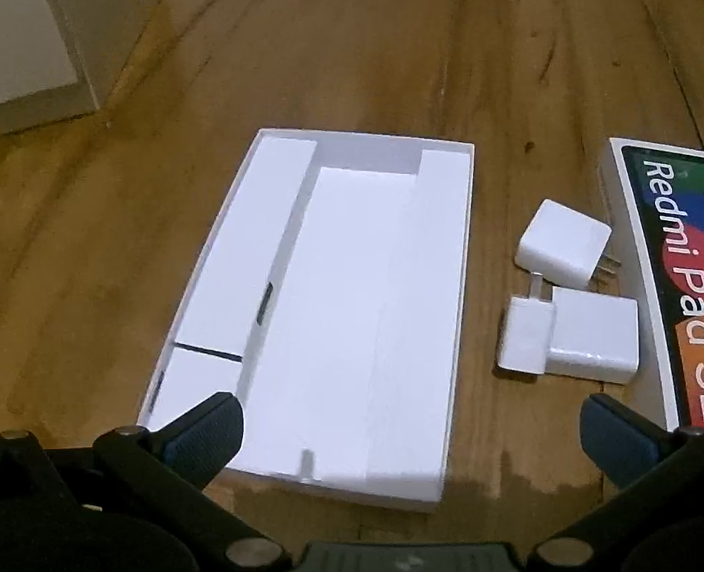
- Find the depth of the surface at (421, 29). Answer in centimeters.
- ~55.5 cm
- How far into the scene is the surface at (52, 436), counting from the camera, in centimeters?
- ~31.5 cm
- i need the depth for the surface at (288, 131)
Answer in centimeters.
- ~40.6 cm
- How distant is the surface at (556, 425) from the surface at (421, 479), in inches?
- ~3.9 in
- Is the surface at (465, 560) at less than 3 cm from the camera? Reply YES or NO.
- NO
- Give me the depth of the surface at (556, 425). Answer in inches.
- ~11.7 in
